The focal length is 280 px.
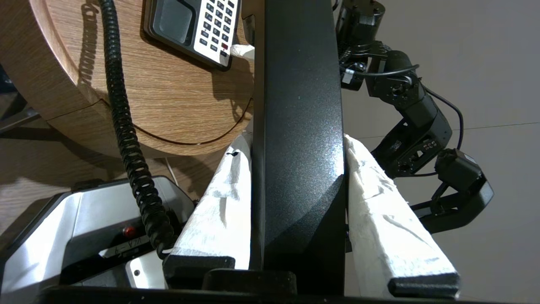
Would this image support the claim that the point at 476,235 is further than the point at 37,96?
Yes

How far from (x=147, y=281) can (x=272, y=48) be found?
1.804ft

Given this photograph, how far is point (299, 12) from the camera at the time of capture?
112 mm

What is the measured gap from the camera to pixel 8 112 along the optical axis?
70.1 centimetres

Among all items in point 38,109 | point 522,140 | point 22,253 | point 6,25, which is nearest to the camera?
point 6,25

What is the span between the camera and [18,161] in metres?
0.713

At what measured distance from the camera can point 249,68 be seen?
1.906 feet

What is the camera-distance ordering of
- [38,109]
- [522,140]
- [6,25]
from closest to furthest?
[6,25]
[38,109]
[522,140]

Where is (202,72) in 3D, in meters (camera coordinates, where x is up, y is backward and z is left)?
(0.145, -0.478, 0.121)

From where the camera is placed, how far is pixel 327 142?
0.332 ft

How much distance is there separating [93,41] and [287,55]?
33.8 centimetres

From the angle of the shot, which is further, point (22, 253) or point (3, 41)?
point (22, 253)

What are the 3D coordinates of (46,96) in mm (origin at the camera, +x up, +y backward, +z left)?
(77, -357, 297)

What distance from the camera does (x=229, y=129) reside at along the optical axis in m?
0.524

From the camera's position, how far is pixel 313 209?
9.4 centimetres

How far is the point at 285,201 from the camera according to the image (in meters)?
0.094

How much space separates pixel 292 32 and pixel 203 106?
15.43 inches

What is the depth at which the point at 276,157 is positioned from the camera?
97 mm

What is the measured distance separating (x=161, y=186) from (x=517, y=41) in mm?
1038

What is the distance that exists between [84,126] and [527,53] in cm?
100.0

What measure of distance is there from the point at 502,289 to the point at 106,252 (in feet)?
3.502

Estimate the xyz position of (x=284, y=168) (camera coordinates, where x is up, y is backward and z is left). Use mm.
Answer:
(-5, -97, -5)

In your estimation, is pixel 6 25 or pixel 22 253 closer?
pixel 6 25
